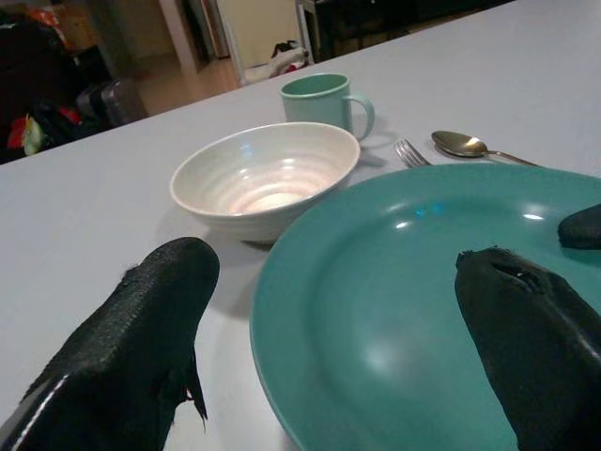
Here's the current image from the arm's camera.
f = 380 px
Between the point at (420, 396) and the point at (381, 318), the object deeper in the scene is the point at (381, 318).
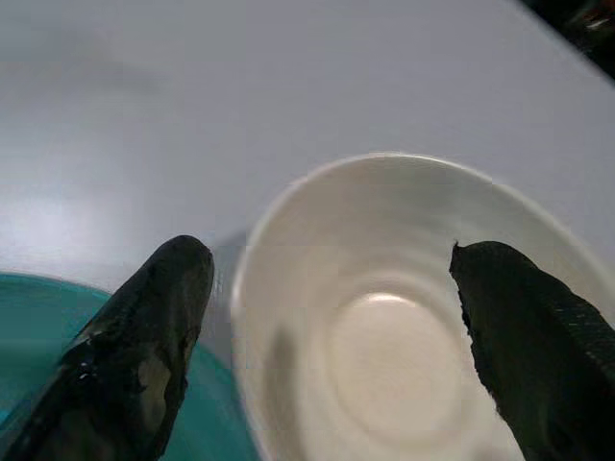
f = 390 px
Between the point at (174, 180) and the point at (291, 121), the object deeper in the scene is the point at (291, 121).
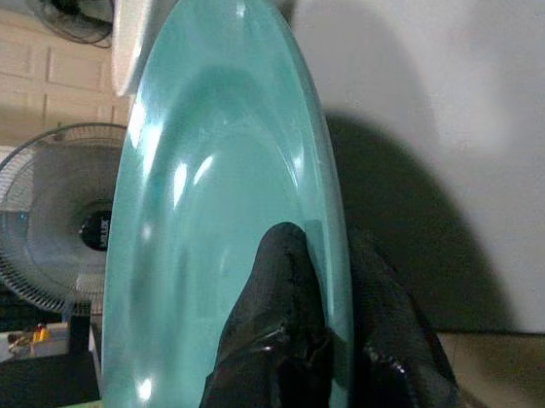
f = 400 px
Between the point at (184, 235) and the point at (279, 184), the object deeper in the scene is the point at (184, 235).
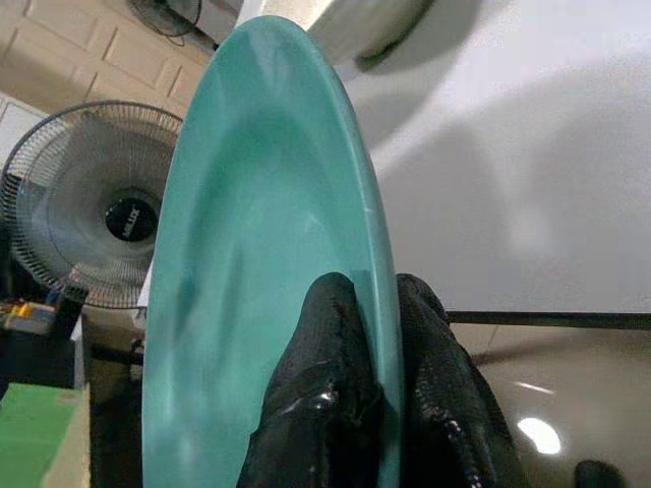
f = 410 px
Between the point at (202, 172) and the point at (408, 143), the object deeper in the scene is the point at (408, 143).
